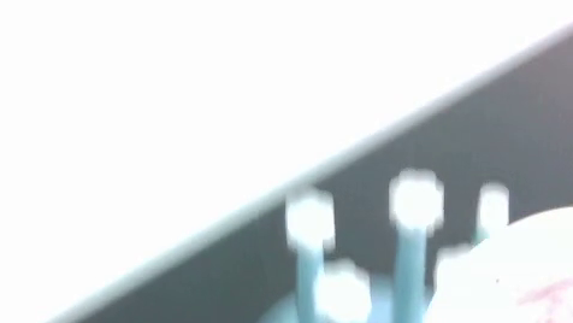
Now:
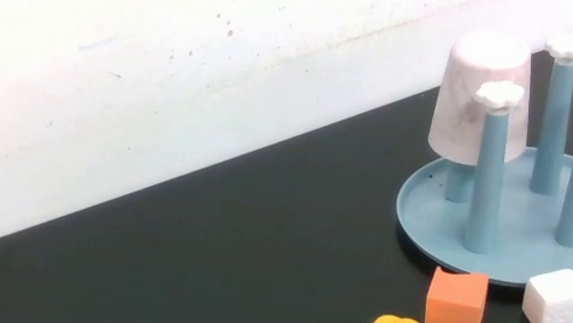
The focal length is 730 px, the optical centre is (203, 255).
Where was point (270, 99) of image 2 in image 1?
[84, 262]
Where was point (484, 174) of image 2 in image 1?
out of view
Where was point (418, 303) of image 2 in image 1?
out of view
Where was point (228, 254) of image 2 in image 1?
out of view
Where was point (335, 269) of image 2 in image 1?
out of view
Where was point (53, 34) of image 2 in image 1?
out of view
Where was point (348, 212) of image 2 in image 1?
out of view
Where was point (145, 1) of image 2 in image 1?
out of view
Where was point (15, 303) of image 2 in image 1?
out of view
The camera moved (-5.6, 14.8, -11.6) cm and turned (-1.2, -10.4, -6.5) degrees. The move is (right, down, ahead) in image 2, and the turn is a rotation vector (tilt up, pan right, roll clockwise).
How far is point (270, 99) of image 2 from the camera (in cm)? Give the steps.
Same point in image 1: (84, 262)
Lens distortion: small
With the camera's turn undone = (84, 262) rotated by (1.2, 10.4, 6.5) degrees = (218, 241)
Shift in y = 241 - 99 = 142 px
Pixels from centre = 241 - 255 = -14 px
Depth = (focal length · move down - pixels from centre · move ahead) / shift = (730 · 14.8 - (-14) · (-11.6)) / 142 = (10804 - 162.4) / 142 = 10641.6 / 142 = 74.9 cm
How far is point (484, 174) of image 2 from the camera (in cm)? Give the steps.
Same point in image 1: out of view, so can't triangulate
Estimated depth ≈ 56.5 cm
